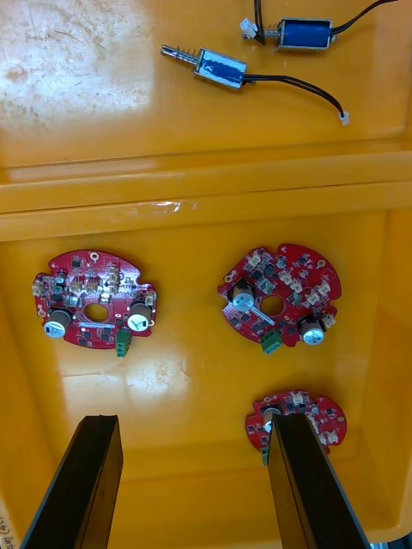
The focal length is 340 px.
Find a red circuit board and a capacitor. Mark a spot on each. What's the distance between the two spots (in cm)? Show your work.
Red circuit board: at (295, 275), depth ≈ 25.1 cm
Capacitor: at (56, 324), depth ≈ 24.5 cm
Offset across the image ≈ 18.0 cm
Depth offset = 25.1 - 24.5 = 0.6 cm
Straight-line distance = √(offset across the image² + depth offset²) = √(18.0² + 0.6²) = 18.0 cm
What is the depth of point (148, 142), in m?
0.227
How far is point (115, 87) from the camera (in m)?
0.215
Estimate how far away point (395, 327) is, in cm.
25.9
